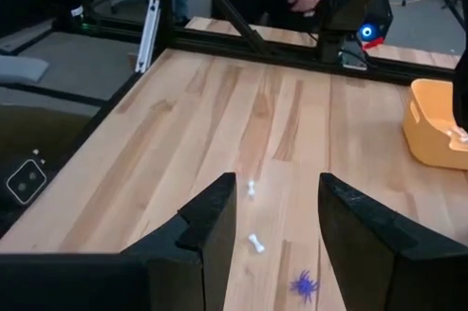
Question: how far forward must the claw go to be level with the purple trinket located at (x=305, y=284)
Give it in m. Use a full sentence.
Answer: Moving straight along its axis, the tool tip reaches the level of the purple trinket located at (x=305, y=284) after 0.161 m.

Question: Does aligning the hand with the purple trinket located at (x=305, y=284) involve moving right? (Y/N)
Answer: Y

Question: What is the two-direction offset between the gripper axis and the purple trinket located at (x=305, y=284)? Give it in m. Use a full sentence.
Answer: In the gripper's own frame, pointing the fingers straight at the purple trinket located at (x=305, y=284) calls for a shift of 0.044 m to the right and 0.211 m down.

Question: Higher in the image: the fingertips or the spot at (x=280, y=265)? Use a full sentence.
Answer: The fingertips are higher in the image.

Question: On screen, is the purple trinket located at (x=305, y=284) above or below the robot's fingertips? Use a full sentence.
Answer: In the frame, the purple trinket located at (x=305, y=284) is below the robot's fingertips.

